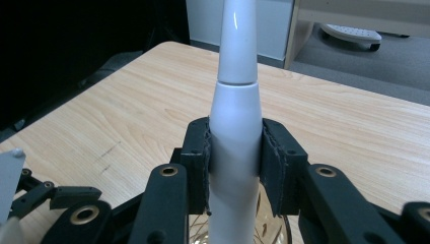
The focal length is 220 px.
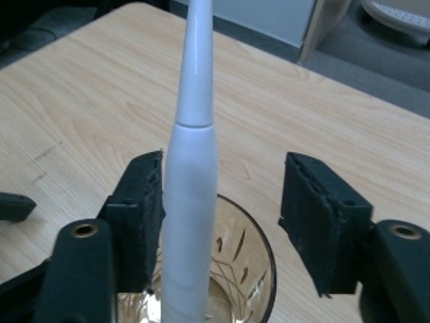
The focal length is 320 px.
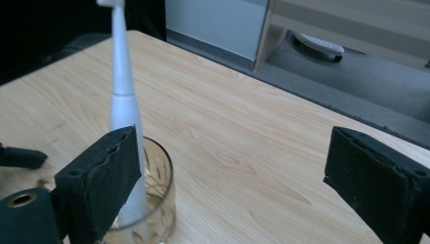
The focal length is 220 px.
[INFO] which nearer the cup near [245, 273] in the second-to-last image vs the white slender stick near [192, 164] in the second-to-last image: white slender stick
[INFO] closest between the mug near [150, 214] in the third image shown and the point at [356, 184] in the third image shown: point at [356, 184] in the third image shown
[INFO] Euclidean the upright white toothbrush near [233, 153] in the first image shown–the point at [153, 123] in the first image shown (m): 0.245
